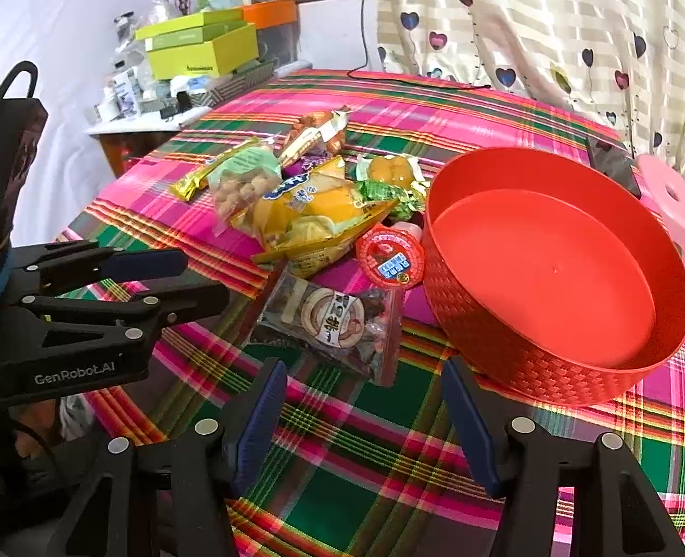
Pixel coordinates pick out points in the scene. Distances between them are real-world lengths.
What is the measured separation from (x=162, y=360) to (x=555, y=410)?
10.24 inches

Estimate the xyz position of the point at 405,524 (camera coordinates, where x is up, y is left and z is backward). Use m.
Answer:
(-0.122, -0.029, -0.122)

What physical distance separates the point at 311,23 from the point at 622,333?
3.326 feet

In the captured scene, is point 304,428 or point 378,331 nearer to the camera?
point 304,428

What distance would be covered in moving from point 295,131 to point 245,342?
0.205m

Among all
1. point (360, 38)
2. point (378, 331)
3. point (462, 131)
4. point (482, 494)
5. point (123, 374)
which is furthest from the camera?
point (360, 38)

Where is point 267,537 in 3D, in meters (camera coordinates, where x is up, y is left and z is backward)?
(-0.133, 0.041, -0.122)

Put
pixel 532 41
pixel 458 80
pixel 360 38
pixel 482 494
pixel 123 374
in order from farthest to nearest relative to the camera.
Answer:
pixel 360 38
pixel 458 80
pixel 532 41
pixel 482 494
pixel 123 374

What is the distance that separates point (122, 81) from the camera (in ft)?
1.924

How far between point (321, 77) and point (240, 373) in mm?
655

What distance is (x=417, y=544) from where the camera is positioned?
114mm

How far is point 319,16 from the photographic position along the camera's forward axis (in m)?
0.696

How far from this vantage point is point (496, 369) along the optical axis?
0.506 ft

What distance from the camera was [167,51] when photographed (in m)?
0.539

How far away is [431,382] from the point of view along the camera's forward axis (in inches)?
6.79

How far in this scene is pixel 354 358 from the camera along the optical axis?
0.182 metres

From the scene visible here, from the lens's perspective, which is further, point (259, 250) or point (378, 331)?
point (259, 250)

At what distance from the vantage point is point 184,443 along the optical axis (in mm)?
65

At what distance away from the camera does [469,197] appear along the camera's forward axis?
0.262 meters

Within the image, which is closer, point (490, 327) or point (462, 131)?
point (490, 327)

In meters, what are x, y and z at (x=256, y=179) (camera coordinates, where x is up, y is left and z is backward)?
(0.087, 0.076, -0.267)

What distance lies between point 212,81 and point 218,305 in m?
0.635

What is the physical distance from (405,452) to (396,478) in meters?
0.015
